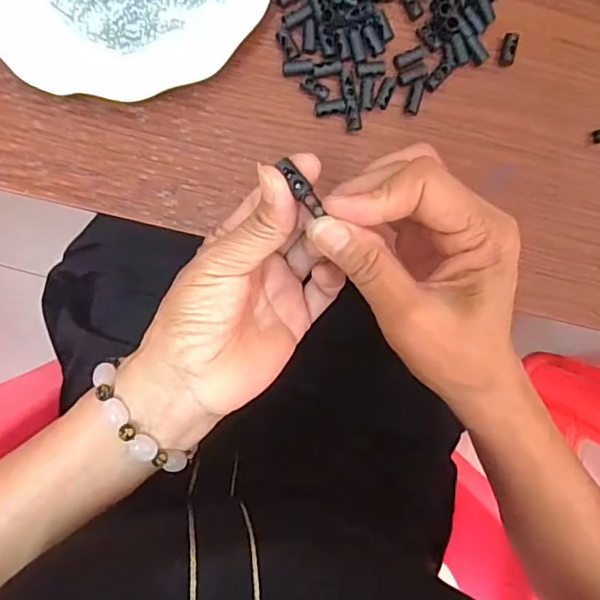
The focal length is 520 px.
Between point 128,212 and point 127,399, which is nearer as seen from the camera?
point 127,399

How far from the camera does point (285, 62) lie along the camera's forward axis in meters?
0.32

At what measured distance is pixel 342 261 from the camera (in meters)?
0.23

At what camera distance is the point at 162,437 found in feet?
0.81

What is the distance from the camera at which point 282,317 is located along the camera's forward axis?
0.28 m

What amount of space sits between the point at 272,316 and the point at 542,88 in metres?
0.24

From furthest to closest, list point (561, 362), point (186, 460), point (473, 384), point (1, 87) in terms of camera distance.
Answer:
point (561, 362)
point (1, 87)
point (186, 460)
point (473, 384)

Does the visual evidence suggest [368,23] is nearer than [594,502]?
No

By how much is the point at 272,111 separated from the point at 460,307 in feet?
0.61

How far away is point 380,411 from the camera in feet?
1.39

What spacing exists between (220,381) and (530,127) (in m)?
0.26

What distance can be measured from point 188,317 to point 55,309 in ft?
1.02

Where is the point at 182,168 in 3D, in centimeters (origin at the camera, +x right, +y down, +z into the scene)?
(-7.5, -8.4, 33.1)

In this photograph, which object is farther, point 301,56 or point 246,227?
point 301,56

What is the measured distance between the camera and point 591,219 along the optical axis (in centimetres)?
34.7

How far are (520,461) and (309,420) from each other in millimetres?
195

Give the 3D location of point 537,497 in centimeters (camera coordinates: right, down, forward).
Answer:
(12.6, 10.5, 27.5)

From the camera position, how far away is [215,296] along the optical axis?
232 mm

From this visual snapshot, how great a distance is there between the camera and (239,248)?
0.23m

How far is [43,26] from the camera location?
29.6cm

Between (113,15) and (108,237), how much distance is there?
180 millimetres

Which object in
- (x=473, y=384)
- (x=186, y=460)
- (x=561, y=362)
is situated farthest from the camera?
(x=561, y=362)

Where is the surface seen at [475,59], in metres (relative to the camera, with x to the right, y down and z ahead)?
(0.112, -0.154, 0.333)
